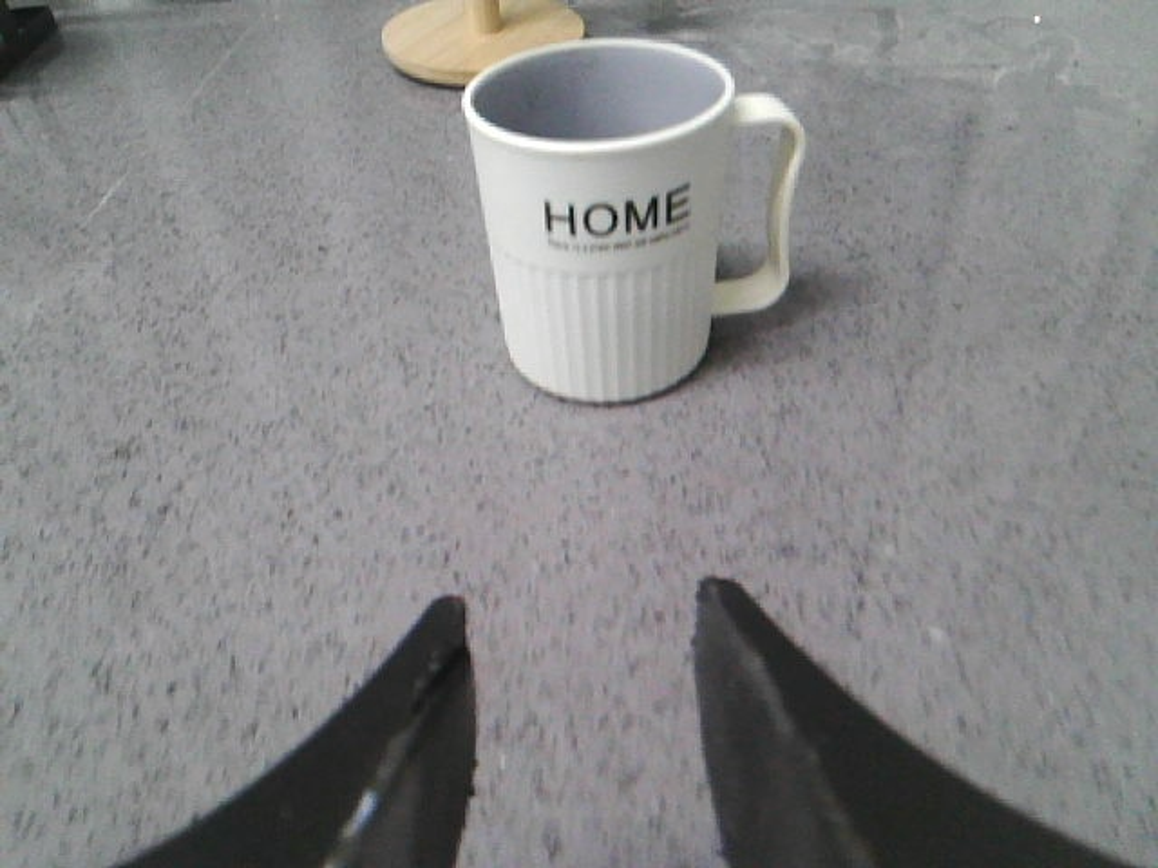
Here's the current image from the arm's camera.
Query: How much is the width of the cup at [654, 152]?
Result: Best guess: 104 mm.
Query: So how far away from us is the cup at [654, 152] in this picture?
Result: About 248 mm from the camera.
